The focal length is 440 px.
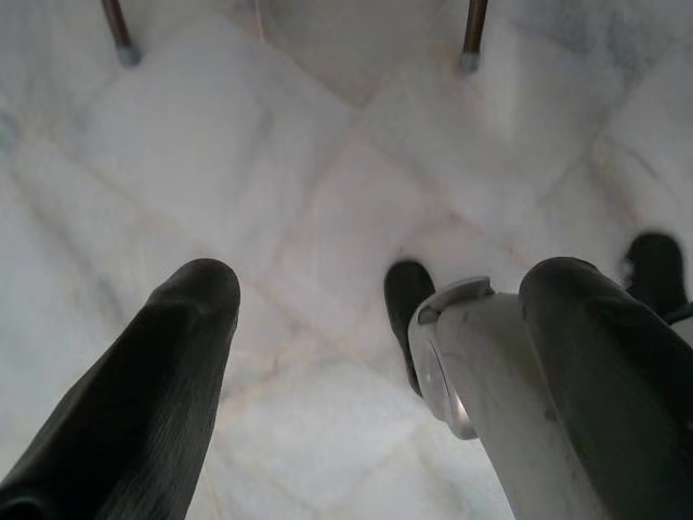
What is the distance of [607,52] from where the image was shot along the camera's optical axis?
0.567 meters

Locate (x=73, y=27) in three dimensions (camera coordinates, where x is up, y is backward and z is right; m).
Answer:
(0.311, -0.585, -0.369)

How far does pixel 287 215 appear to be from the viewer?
23.42 inches

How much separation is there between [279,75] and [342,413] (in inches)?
18.24

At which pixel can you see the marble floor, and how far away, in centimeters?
[326,184], 59.0 centimeters

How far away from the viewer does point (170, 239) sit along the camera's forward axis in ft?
1.982

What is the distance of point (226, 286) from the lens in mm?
94

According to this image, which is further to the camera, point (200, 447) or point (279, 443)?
point (279, 443)

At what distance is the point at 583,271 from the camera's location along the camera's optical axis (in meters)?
0.091

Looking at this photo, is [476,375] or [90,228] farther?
[90,228]

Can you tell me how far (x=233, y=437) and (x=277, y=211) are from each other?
0.321m

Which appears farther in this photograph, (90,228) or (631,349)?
(90,228)

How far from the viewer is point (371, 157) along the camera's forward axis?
23.06 inches

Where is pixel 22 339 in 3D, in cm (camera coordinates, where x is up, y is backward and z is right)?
(-11.3, -62.8, -46.9)

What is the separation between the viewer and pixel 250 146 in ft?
1.935

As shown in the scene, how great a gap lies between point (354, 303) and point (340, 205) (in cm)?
13.4

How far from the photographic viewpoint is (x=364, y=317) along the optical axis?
59.9 centimetres

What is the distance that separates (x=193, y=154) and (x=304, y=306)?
0.834ft
